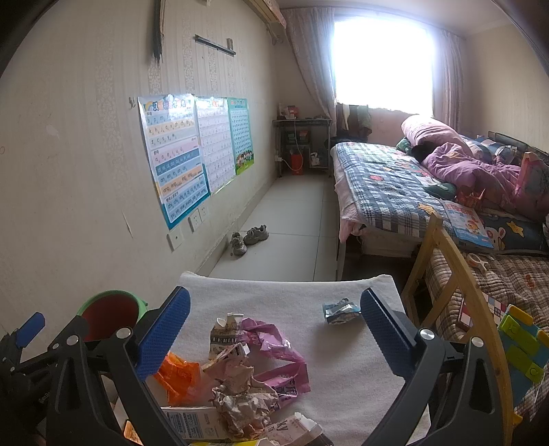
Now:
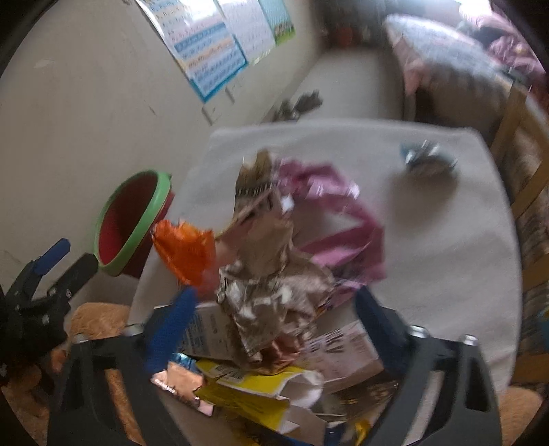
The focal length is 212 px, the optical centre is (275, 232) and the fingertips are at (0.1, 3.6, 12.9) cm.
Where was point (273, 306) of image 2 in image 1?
[250, 406]
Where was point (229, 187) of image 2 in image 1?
[202, 331]
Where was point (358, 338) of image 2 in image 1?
[296, 421]
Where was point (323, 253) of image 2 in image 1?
[270, 380]
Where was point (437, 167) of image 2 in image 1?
[349, 316]
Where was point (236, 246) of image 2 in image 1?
[213, 375]
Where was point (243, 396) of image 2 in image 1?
out of view
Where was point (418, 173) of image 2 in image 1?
[335, 321]
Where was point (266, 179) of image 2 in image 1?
[232, 335]
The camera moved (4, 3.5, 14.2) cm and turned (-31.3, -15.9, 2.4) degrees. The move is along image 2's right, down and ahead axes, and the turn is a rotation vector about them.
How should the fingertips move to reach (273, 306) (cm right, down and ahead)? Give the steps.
In image 1: (250, 406)
Lens distortion: too large to triangulate
Estimated depth ≈ 13.1 cm
Right of the camera ≈ -0.1 cm
Down from the camera ≈ 4.8 cm
Offset = (right, down, depth) - fingertips = (-0.1, 4.8, 13.1) - (0.1, 3.6, 12.9) = (-0.2, 1.2, 0.2) cm
Between the fingers? maybe
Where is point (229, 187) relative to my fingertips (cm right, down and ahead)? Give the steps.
In image 1: (202, 331)
Lens distortion: too large to triangulate
Estimated depth ≈ 31.4 cm
Right of the camera ≈ -7.0 cm
Down from the camera ≈ -6.8 cm
Offset = (right, down, depth) - fingertips = (-7.0, -6.8, 31.4) - (0.1, 3.6, 12.9) = (-7.1, -10.4, 18.5) cm
Between the fingers? no
